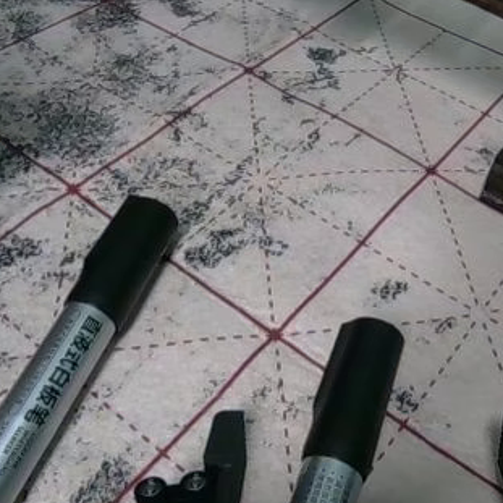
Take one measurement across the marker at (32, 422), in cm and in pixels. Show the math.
Physical size ≈ 1.6 cm
Edges: (3, 404), (54, 436)
Apparent size = sqrt((54 - 3)^2 + (436 - 404)^2) = 60 px
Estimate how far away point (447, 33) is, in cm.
33.3
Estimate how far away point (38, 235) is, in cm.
22.4
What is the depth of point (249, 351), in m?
0.201
